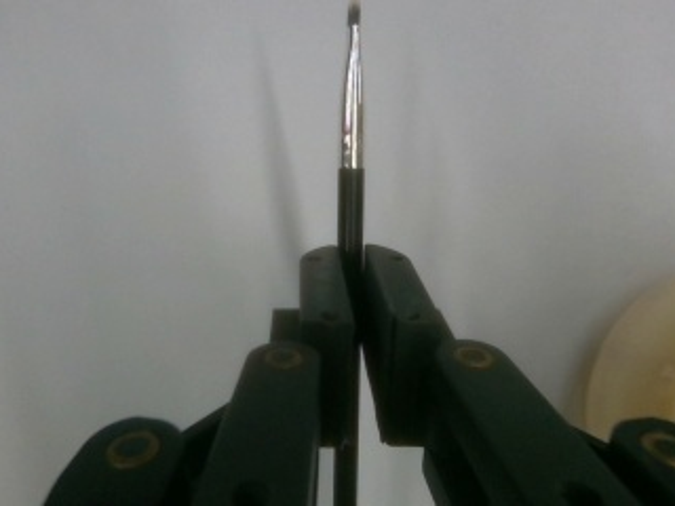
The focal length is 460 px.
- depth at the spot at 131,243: 0.148 m
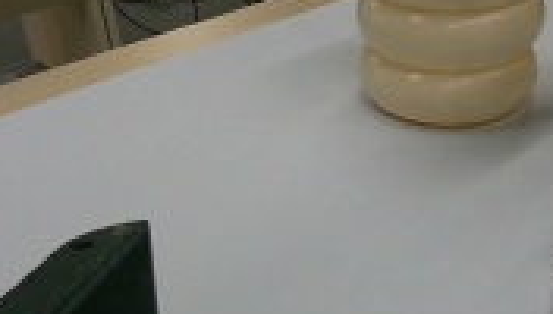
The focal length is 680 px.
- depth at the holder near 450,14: 0.341 m
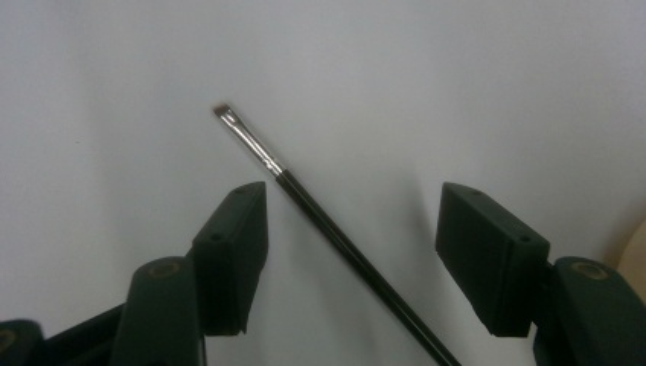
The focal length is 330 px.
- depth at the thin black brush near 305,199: 0.122 m
